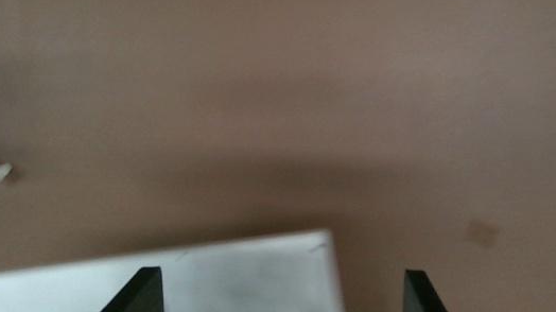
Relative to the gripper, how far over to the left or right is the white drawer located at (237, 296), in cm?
left 3.7 cm

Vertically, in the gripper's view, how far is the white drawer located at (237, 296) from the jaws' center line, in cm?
down 5.9 cm

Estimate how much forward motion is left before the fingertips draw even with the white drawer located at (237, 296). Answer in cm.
9.2 cm

